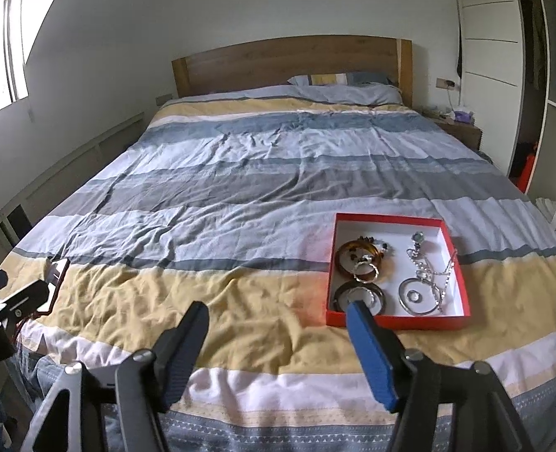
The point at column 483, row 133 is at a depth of 1312 mm.
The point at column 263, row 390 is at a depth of 247 mm.
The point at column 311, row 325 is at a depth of 314 mm.
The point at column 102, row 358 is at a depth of 274 mm.
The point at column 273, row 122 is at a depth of 1139 mm.
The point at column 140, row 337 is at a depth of 302 mm.
